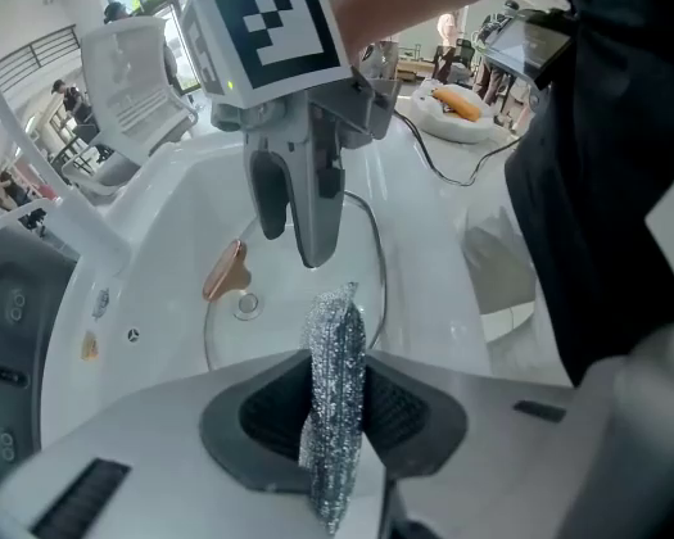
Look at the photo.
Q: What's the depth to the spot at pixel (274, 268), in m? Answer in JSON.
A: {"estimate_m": 0.343}
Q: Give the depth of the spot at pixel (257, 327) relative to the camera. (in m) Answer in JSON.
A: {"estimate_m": 0.296}
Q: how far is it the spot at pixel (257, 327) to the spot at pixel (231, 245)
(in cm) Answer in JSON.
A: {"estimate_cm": 16.5}
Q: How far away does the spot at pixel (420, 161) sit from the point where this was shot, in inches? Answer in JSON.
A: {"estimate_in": 7.8}
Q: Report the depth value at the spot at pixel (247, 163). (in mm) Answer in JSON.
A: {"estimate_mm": 153}
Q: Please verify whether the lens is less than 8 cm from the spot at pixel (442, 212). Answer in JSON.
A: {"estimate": false}
